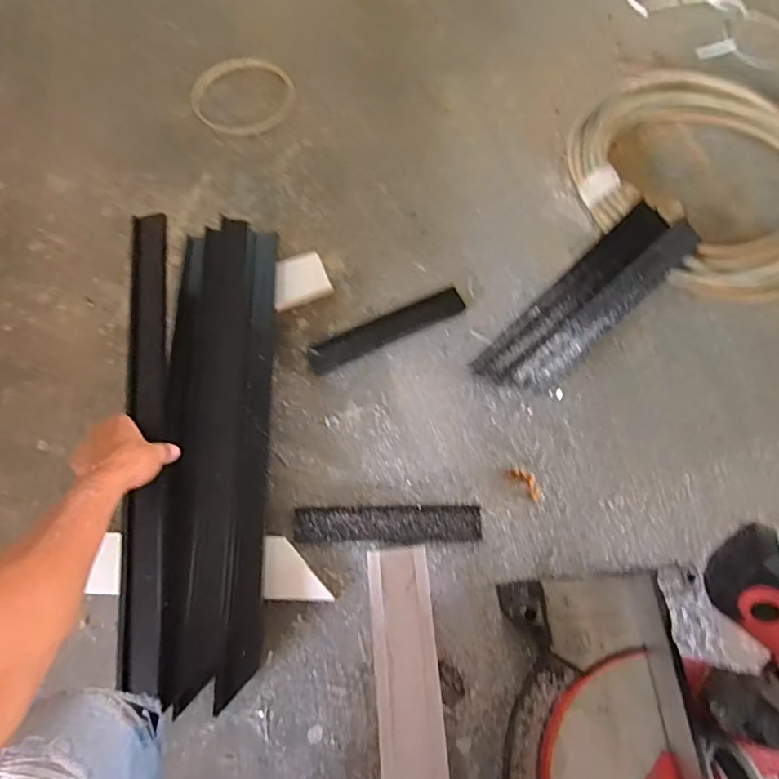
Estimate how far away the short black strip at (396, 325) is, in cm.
81.9
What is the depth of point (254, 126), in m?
1.030
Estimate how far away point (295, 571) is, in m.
0.693
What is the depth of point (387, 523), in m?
0.707
